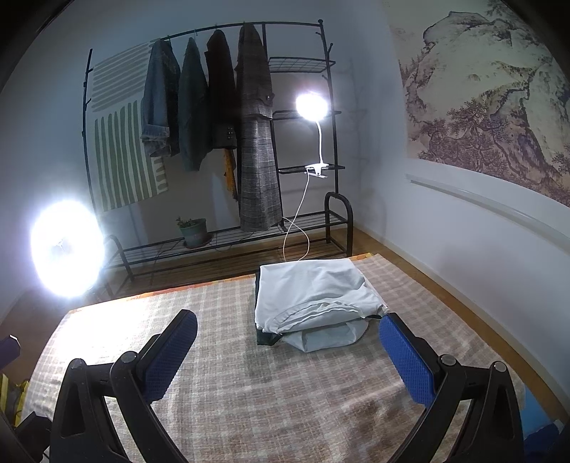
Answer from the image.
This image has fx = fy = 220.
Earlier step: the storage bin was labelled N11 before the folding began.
Tell me how far into the scene the point at (207, 144) sits, measured from the camera. Answer: 75.0 cm
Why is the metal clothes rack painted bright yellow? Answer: The clothes rack isn't yellow; it is black.
The point at (330, 109) — depth? Answer: 101.0 cm
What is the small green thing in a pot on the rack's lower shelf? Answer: A potted plant
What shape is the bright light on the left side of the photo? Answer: The bright light on the left looks round.
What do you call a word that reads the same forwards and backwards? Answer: A palindrome
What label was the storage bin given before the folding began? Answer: The storage bin was labelled N11.
I want to know how far the potted plant at (193, 232) is from the clip lamp at (311, 105). Answer: 79.5 cm
Is the distance from the camera to the potted plant at (193, 232) smaller than the distance from the camera to the clip lamp at (311, 105)? True or false? Answer: False
